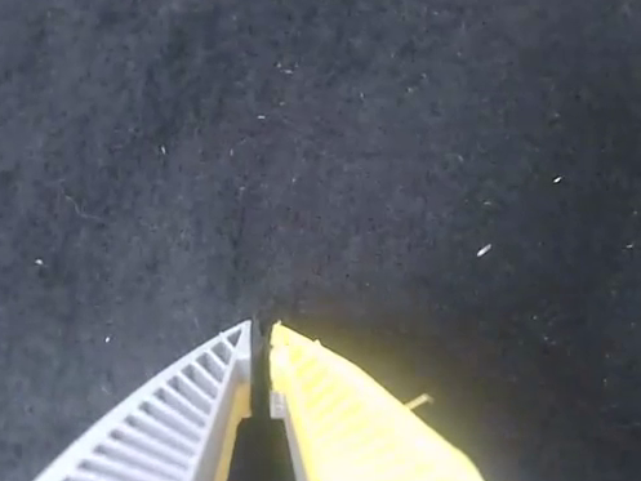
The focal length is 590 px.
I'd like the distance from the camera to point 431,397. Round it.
5 inches
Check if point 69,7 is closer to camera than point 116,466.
nope
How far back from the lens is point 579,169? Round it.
6 inches
